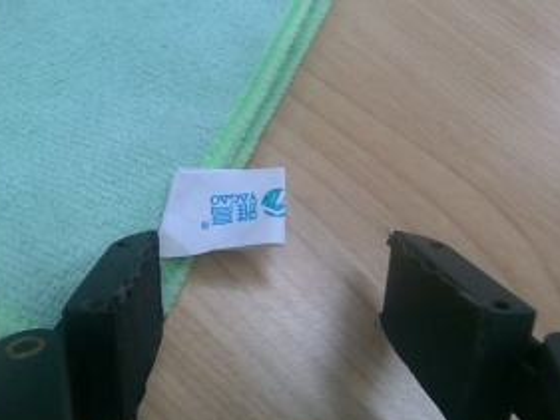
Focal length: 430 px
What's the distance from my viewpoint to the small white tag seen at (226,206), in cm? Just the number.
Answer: 9
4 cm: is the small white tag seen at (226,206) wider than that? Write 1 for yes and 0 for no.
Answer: 0
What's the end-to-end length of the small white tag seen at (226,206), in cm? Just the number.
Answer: 3
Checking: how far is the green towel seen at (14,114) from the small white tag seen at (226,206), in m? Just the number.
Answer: 0.08
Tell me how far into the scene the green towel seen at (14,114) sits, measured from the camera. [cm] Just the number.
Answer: 13
